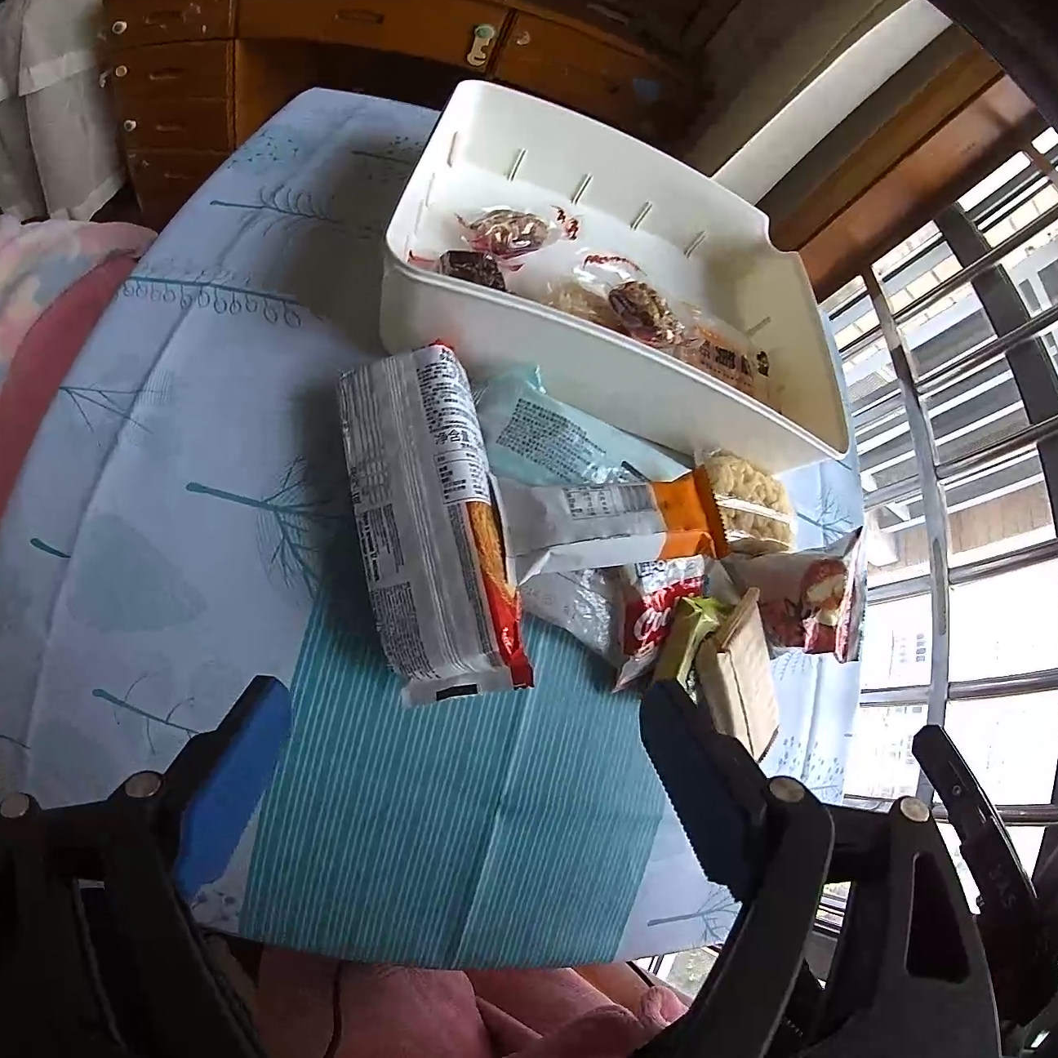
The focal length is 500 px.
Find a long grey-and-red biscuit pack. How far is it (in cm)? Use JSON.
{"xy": [423, 528], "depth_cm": 20.5}
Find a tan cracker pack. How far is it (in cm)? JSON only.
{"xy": [737, 683], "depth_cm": 24.1}
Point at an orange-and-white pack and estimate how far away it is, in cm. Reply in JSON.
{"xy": [611, 520], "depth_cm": 22.0}
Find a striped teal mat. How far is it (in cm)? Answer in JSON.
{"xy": [431, 814], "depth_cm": 22.6}
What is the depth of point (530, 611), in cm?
24.4
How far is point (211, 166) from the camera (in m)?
0.799
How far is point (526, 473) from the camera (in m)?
0.242
